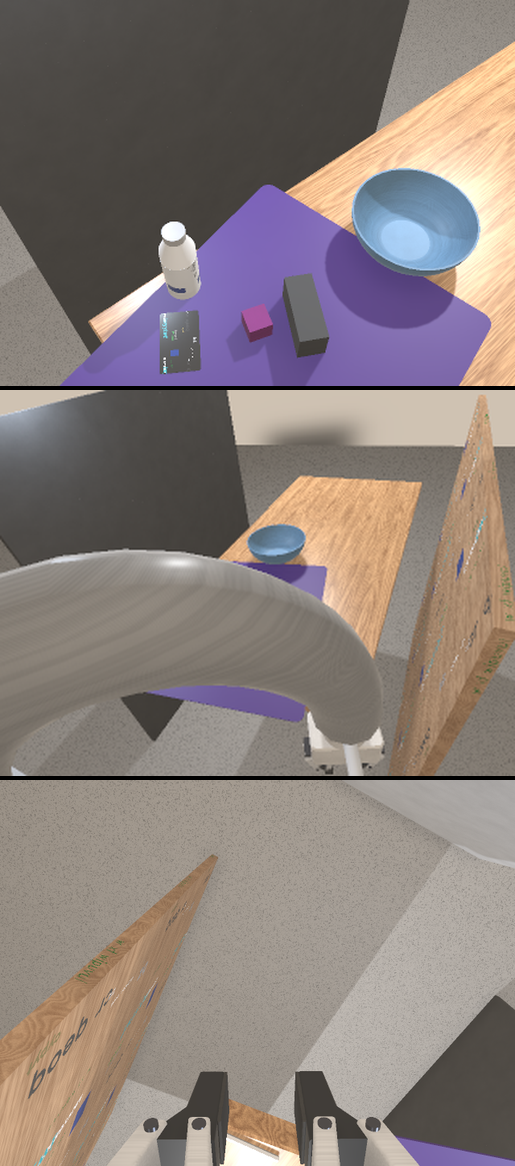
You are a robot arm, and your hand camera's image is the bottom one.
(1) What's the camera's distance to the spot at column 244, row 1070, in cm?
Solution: 138.1 cm.
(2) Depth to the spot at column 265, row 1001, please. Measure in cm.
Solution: 124.7 cm.
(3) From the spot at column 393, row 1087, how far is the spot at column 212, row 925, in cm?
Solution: 93.9 cm.
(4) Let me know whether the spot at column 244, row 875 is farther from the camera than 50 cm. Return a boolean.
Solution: True
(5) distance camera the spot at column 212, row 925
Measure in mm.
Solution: 1134 mm.
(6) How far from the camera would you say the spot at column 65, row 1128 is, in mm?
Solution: 490 mm.
